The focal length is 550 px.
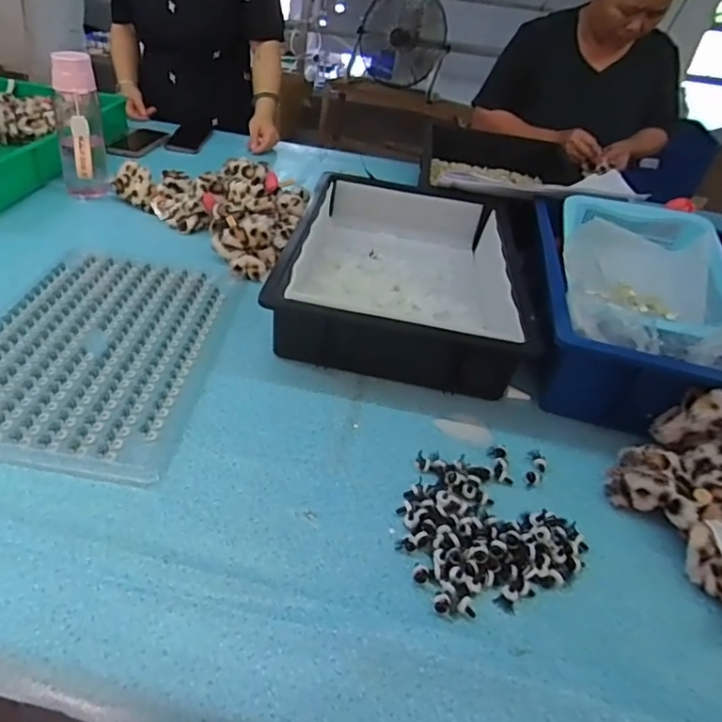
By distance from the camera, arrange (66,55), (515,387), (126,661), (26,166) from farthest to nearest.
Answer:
(26,166) > (66,55) > (515,387) > (126,661)

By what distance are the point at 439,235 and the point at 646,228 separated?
308 millimetres

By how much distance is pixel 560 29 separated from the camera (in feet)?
4.361

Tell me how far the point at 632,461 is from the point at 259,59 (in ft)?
3.866

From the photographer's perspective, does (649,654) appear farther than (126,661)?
Yes

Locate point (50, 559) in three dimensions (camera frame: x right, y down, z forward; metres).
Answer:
(-0.245, 0.154, 0.416)

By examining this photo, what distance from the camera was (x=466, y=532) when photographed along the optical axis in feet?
1.638

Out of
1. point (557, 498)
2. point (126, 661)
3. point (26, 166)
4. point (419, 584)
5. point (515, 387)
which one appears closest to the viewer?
point (126, 661)

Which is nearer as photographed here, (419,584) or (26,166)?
(419,584)

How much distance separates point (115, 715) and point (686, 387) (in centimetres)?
58.6

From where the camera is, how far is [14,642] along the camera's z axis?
36.9 cm

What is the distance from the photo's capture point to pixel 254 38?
1269 millimetres

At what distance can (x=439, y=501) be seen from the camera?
1.710 ft

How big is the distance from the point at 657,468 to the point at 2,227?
92.4cm

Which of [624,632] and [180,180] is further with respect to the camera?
[180,180]

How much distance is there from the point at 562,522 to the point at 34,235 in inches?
31.56

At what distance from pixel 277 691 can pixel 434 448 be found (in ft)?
0.891

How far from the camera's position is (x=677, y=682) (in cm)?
45.0

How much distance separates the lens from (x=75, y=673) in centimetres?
36.5

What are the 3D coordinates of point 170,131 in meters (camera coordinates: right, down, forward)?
(-0.449, -0.542, 1.209)

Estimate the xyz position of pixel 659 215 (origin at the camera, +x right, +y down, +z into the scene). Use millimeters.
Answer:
(441, -222, 861)

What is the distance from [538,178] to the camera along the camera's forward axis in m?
1.282

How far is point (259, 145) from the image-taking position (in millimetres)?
1207
